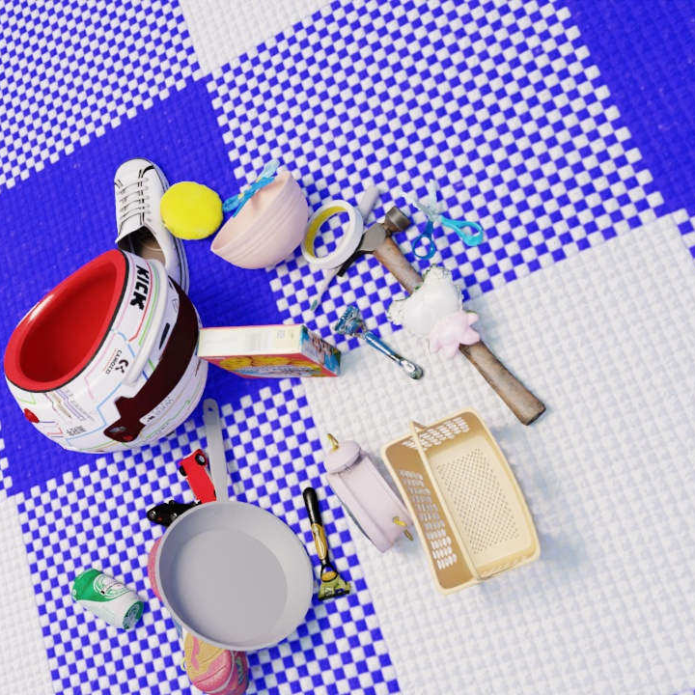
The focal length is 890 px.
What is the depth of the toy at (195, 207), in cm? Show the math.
Endpoints: (159, 211), (223, 211)
Physical span ~ 9.3 cm
Apparent span = 223 - 159 = 64 px
Distance from the camera = focal length * physical span / apparent span = 890 * 9.3 / 64 = 129.3 cm
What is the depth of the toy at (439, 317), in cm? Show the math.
Endpoints: (420, 283), (477, 342)
Physical span ~ 10.1 cm
Apparent span = sqrt((477 - 420)**2 + (342 - 283)**2) = 82 px
Distance from the camera = focal length * physical span / apparent span = 890 * 10.1 / 82 = 109.6 cm
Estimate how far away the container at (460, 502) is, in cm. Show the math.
Endpoints: (412, 421), (479, 582)
Physical span ~ 19.7 cm
Apparent span = sqrt((479 - 412)**2 + (582 - 421)**2) = 174 px
Distance from the camera = focal length * physical span / apparent span = 890 * 19.7 / 174 = 100.8 cm
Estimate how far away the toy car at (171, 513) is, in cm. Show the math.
Endpoints: (146, 517), (200, 503)
Physical span ~ 7.5 cm
Apparent span = sqrt((200 - 146)**2 + (517 - 503)**2) = 56 px
Distance from the camera = focal length * physical span / apparent span = 890 * 7.5 / 56 = 119.2 cm
